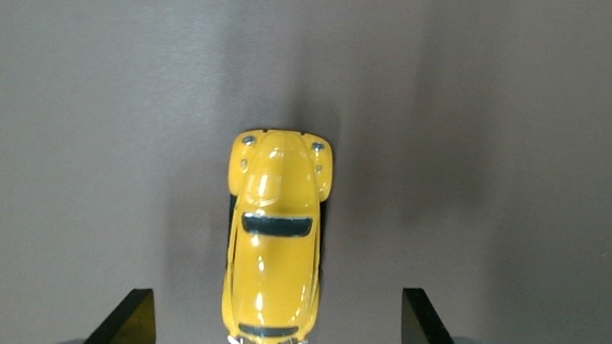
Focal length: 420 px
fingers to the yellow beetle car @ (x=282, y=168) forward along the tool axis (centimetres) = 2.2
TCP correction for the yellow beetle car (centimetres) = right 0.0 / up 4.7
